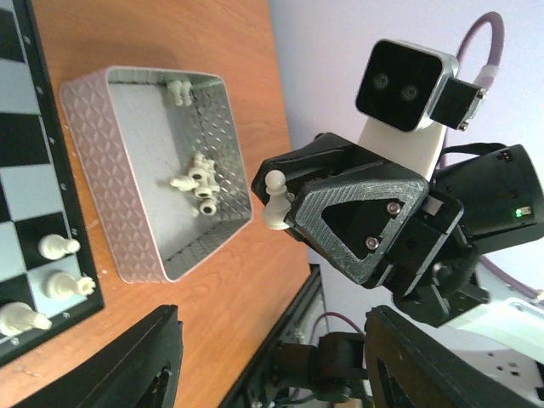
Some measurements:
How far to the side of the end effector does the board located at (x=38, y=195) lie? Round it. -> Left: 15 centimeters.
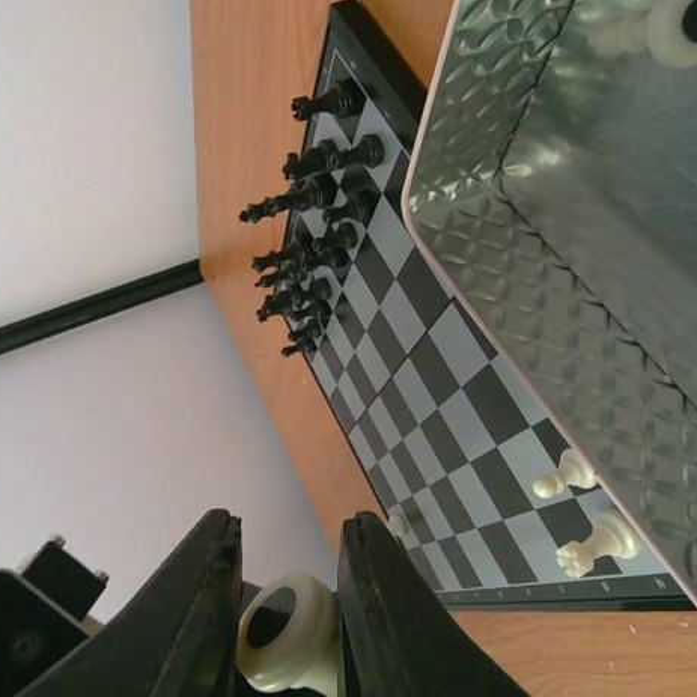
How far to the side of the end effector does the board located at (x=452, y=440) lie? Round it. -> Right: 8 centimeters.
